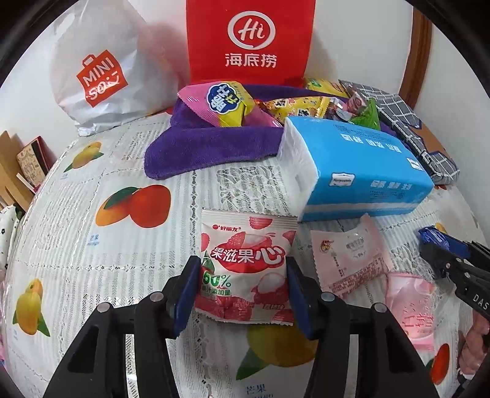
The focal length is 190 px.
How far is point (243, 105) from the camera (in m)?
0.181
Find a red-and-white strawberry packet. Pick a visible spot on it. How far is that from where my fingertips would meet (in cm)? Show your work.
Where the fingertips would meet: pixel (241, 262), depth: about 13.1 cm
Red-and-white strawberry packet: pixel (245, 249), depth: about 11.0 cm
Ahead = object depth - fingertip depth = 11.0 - 13.1 = -2.1 cm
Right of the fingertips: about 0.3 cm
Down from the fingertips: about -1.3 cm
Total distance = sqrt(ahead^2 + right^2 + down^2) = sqrt((-2.1)^2 + 0.3^2 + (-1.3)^2) = 2.5 cm
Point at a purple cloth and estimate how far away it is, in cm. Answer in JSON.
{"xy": [193, 144], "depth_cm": 17.2}
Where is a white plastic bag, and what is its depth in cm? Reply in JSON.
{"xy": [111, 76], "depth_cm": 19.6}
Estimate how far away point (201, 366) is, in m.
0.081
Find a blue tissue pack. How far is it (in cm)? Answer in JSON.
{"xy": [339, 169], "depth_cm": 10.9}
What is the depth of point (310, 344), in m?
0.089
